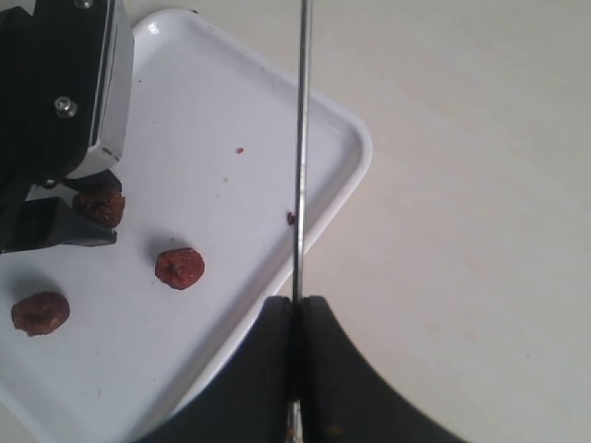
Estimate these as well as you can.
**Where along the depth axis is the spot at pixel (137, 392), counting from the camera?
[A] 0.546m
[B] 0.261m
[C] 1.143m
[D] 2.392m**
B

**Where along the depth axis is the spot at pixel (431, 321), counting from the camera?
[A] 0.261m
[B] 0.858m
[C] 1.557m
[D] 0.473m**
A

**Where along the depth axis is the spot at pixel (374, 347), counting from the camera?
[A] 0.259m
[B] 0.146m**
A

**Where along the depth axis is the spot at pixel (277, 186), counting from the camera?
[A] 0.287m
[B] 0.519m
[C] 0.159m
[D] 0.088m**
A

**Where along the depth axis is the spot at pixel (507, 233), counting from the camera?
[A] 0.507m
[B] 1.760m
[C] 0.272m
[D] 0.944m**
C

**Where along the depth axis is the spot at pixel (164, 397), counting from the camera?
[A] 0.412m
[B] 0.259m**
B

**Looking at this photo, what's the depth of the spot at pixel (224, 315)?
[A] 0.269m
[B] 0.104m
[C] 0.167m
[D] 0.064m**
A

**What is the Euclidean distance between the spot at pixel (164, 397) and the spot at pixel (431, 321)?
[A] 0.054m
[B] 0.269m
[C] 0.157m
[D] 0.092m**
C

